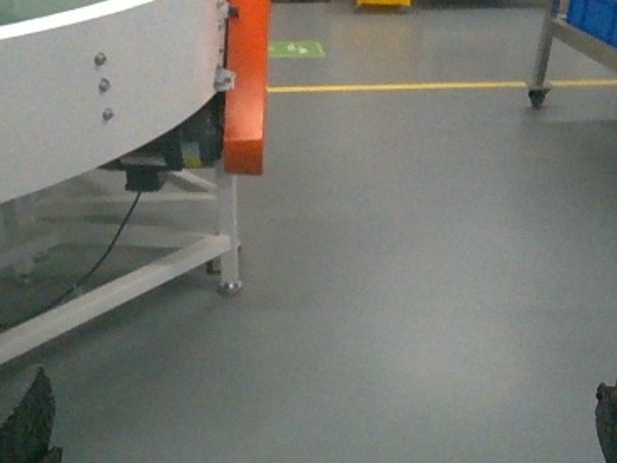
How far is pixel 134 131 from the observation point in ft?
3.65

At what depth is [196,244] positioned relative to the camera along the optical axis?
5.458ft

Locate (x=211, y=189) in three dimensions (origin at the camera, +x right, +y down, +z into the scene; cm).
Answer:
(-27.5, -11.8, 191.1)

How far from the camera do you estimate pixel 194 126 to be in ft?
4.54

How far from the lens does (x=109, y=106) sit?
1.05 metres

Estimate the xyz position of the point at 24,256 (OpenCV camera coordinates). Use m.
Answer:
(-0.713, 0.063, 1.671)

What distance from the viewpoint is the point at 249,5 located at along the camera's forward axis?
137.9cm

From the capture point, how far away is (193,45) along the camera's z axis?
1.22 meters

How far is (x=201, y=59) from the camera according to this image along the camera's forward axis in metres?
1.26

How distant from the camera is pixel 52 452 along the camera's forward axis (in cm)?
12.0

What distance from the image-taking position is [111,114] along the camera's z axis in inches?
41.61
